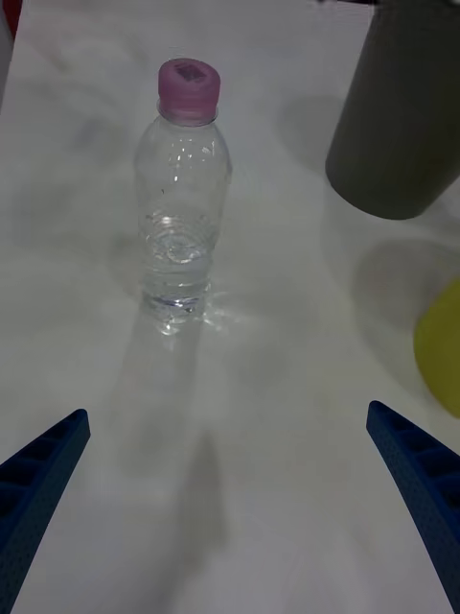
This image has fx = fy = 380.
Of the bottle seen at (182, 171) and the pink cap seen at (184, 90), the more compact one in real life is the pink cap.
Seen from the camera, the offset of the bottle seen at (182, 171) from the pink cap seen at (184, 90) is 0.4cm to the left, 2.9cm down and 3.1cm forward.
